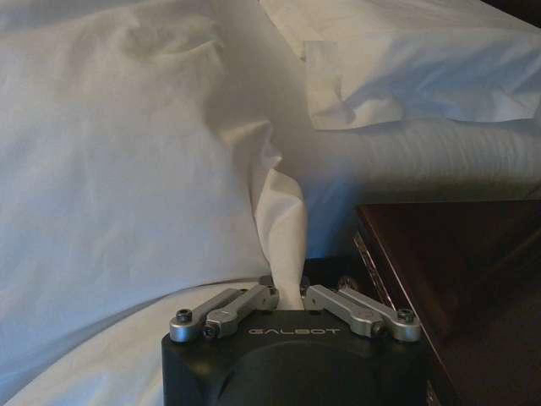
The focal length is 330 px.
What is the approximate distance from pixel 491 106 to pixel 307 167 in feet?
1.002

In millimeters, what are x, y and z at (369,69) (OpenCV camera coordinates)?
(130, -170, 415)

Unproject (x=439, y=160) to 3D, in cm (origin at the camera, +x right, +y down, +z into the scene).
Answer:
(24.1, -6.2, 45.9)

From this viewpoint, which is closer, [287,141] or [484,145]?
[287,141]

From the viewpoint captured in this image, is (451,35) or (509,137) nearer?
(451,35)

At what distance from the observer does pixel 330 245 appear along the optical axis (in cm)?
44.5

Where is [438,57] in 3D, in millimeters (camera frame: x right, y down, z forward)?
(219, -188, 418)

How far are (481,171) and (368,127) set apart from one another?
0.191m

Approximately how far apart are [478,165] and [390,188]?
149mm

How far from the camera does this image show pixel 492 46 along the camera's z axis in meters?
0.437

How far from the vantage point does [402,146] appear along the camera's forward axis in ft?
1.462

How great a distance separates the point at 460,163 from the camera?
0.469 meters

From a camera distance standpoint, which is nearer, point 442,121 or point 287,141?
point 287,141

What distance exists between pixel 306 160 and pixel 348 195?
0.074m

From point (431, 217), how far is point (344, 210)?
10.5 cm

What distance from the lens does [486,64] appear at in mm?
445

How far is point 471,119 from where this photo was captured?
479 millimetres

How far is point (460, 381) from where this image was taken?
26.2 cm

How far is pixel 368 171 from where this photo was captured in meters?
0.430

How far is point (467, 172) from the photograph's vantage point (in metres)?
0.474

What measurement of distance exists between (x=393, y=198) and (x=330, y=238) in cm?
10.4
